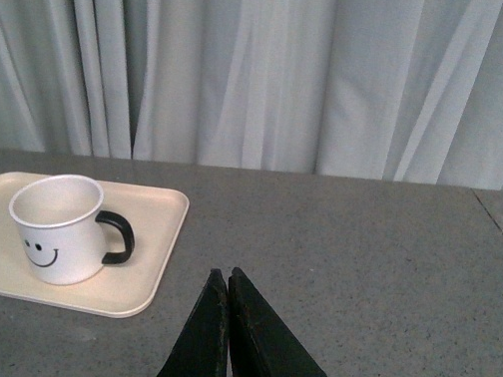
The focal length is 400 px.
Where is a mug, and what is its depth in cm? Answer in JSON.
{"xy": [58, 213], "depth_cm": 45.0}
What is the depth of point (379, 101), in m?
0.52
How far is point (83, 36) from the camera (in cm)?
56.5
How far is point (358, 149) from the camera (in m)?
0.58
